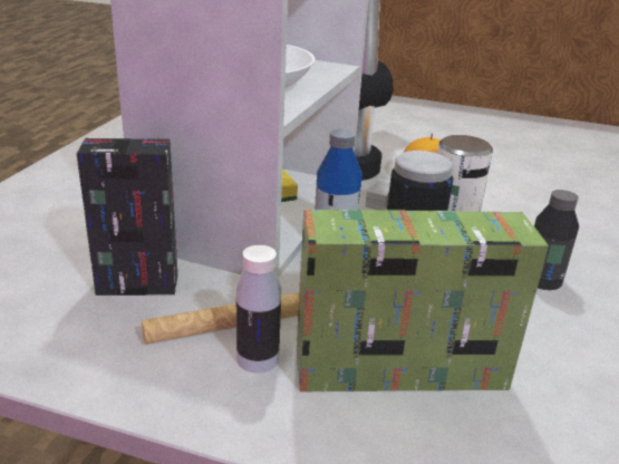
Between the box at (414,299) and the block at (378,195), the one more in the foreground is the box.
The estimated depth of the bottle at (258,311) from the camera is sixty-one centimetres.
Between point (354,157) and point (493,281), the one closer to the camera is point (493,281).
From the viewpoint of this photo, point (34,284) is seventy-six centimetres away.
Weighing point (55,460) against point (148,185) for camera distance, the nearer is point (148,185).
